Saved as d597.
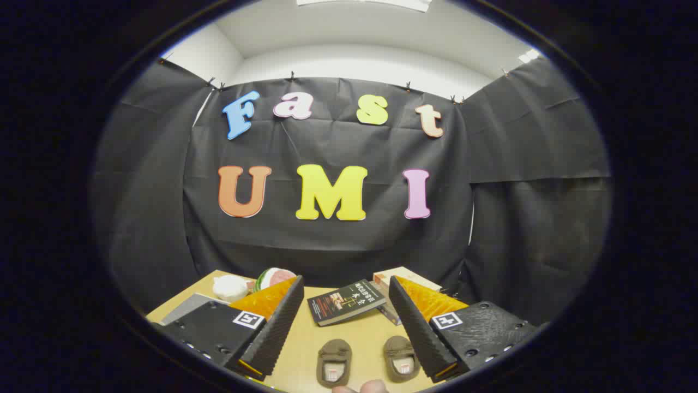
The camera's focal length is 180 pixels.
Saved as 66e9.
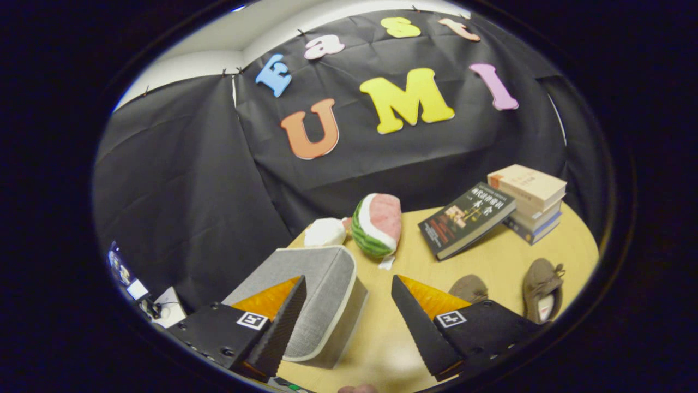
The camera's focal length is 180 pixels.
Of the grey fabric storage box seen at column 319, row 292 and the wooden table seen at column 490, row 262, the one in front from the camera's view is the grey fabric storage box.
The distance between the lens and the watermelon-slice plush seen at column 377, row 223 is 47 cm.
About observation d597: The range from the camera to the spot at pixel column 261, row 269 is 78 cm.
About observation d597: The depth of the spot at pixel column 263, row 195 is 83 cm.
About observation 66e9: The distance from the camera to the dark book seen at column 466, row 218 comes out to 40 cm.
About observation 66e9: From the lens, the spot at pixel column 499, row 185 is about 42 cm away.
